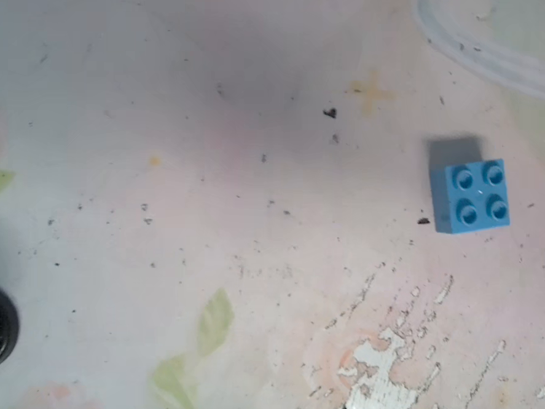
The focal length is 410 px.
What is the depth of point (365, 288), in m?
0.215
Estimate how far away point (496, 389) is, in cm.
22.7
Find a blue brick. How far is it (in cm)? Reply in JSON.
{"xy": [471, 205], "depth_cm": 20.0}
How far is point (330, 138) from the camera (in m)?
0.212
